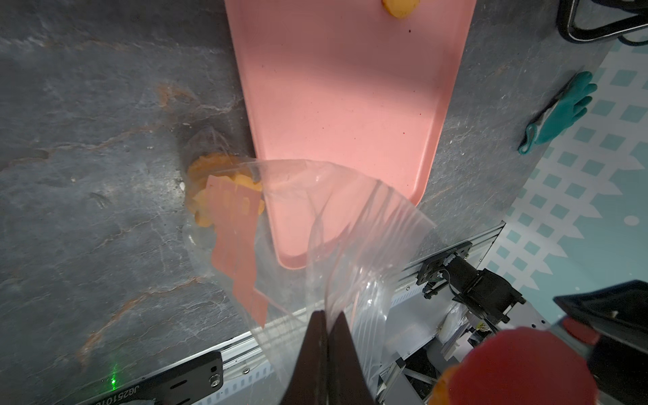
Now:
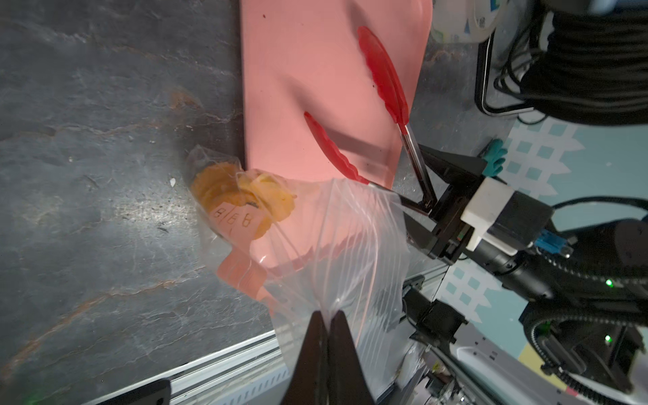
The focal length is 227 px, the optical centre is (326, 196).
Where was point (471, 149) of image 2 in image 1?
[544, 91]
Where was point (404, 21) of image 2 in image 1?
out of view
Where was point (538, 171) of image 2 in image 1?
[640, 112]
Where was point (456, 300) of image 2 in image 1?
[508, 265]
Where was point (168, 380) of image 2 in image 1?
[218, 351]
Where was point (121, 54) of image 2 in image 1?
[88, 52]
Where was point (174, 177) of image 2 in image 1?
[183, 181]
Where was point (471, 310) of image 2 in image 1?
[527, 276]
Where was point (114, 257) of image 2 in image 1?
[143, 262]
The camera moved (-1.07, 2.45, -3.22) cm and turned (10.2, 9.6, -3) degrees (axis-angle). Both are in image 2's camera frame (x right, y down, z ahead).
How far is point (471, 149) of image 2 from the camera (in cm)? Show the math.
Match in image 1: (544, 91)
Lens distortion: small
Without the rotation = (544, 91) rotated by (-10.2, -9.6, 3) degrees = (475, 155)
Disparity in y = 155 - 149 = 6 px, too small to triangulate
Depth by eye ≈ 51.9 cm
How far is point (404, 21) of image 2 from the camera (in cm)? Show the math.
Match in image 1: out of view, so can't triangulate
Depth by eye ≈ 25.1 cm
